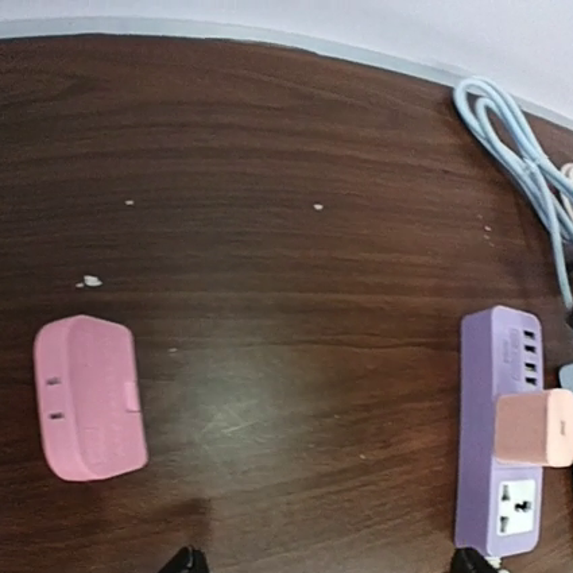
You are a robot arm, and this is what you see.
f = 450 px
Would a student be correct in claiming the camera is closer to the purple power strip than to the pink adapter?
No.
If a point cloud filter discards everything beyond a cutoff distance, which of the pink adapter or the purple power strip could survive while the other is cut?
The pink adapter.
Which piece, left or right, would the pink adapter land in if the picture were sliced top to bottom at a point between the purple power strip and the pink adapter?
Left.
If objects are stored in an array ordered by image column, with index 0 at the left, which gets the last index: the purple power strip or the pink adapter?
The purple power strip.
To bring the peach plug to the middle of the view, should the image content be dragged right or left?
Left.
